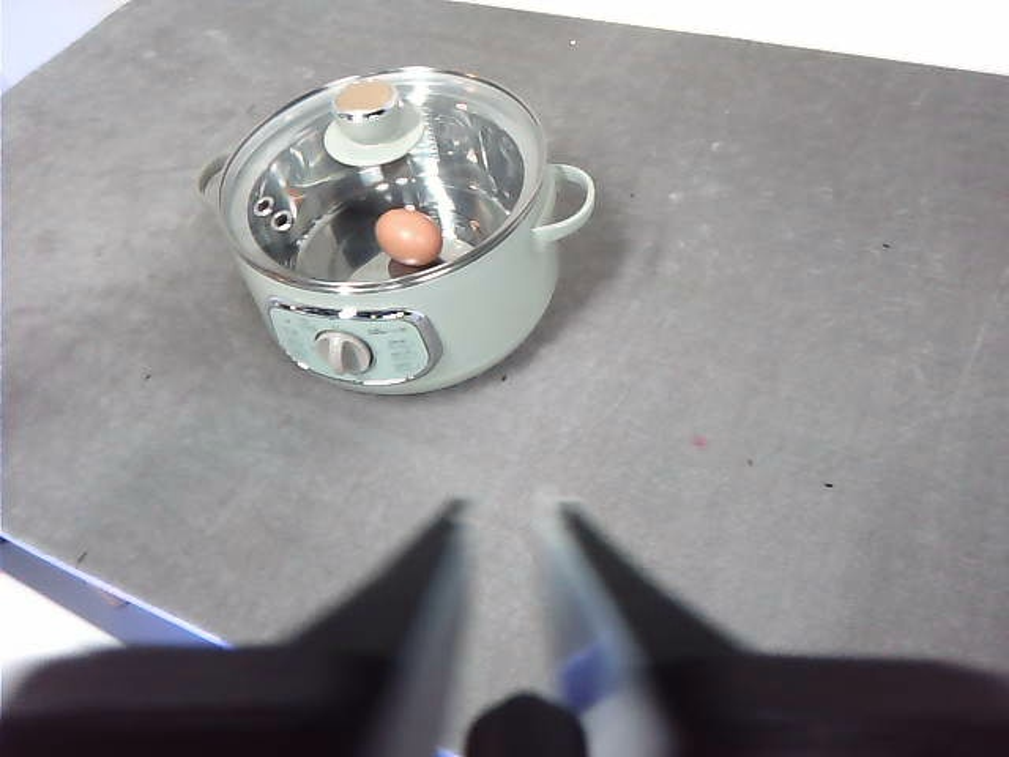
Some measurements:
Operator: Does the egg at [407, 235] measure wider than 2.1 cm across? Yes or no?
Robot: yes
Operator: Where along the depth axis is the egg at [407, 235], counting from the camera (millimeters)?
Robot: 521 mm
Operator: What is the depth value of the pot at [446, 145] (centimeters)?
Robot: 56.4 cm
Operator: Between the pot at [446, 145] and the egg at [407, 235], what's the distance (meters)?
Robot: 0.094 m
